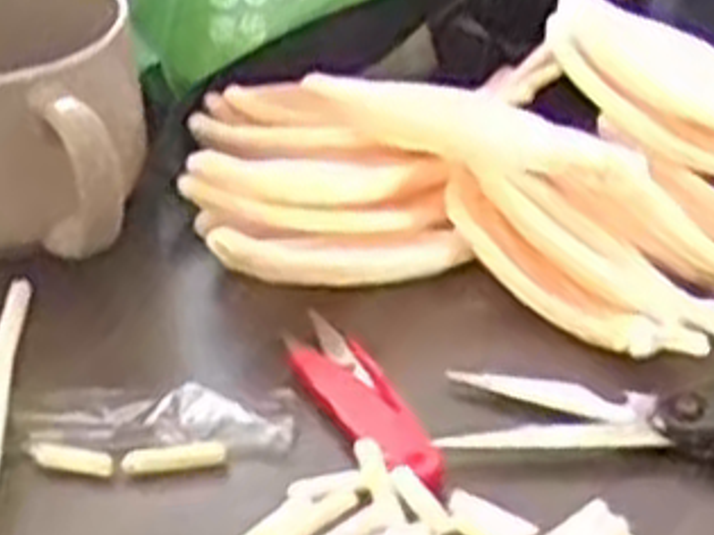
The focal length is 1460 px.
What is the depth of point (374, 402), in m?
0.493
